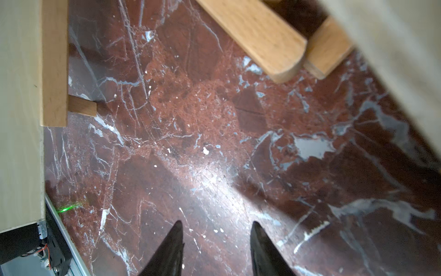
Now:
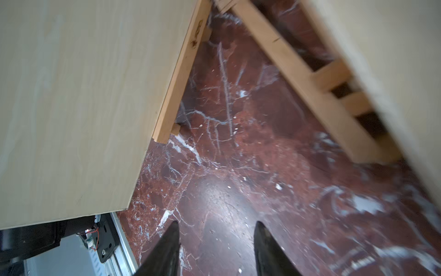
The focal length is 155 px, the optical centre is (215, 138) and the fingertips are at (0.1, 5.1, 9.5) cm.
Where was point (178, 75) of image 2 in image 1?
[44, 23]
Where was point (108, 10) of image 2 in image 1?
out of view
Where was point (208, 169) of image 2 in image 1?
[132, 149]
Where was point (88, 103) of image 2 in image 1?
out of view
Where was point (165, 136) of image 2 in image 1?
[58, 117]
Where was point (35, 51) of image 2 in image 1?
out of view
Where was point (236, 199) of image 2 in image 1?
[164, 180]
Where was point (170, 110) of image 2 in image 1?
[48, 78]
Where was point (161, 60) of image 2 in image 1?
out of view
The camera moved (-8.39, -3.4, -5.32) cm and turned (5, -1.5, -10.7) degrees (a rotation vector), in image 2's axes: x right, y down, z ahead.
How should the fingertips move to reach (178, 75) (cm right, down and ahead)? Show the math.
In image 1: (44, 23)
Lens distortion: small
Corrected for the turn = (44, 23) rotated by (-5, 1.5, 10.7) degrees = (84, 19)
Disparity in x = 84 - 178 = -94 px
Pixels from centre = 84 - 215 = -131 px
Depth = (focal length * move right - pixels from centre * move ahead) / disparity = (155 * (-8.39) - (-131) * (-5.32)) / (-94) = (-1300.45 - 696.92) / (-94) = -1997.37 / (-94) = 21.2 cm
Right of the camera ~ -5.1 cm
Down from the camera ~ -8.1 cm
Offset = (right, down, depth) - fingertips = (-5.1, -8.1, 21.2) - (0.1, 5.1, 9.5) = (-5.2, -13.2, 11.7) cm
Would closing now pinch that exact spot? no
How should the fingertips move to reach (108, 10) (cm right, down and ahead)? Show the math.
In image 1: out of view, so can't triangulate
Depth ~ 15.2 cm
Right of the camera ~ -10.5 cm
Down from the camera ~ -11.8 cm
Offset = (right, down, depth) - fingertips = (-10.5, -11.8, 15.2) - (0.1, 5.1, 9.5) = (-10.6, -16.9, 5.7) cm
Would closing now pinch that exact spot? no
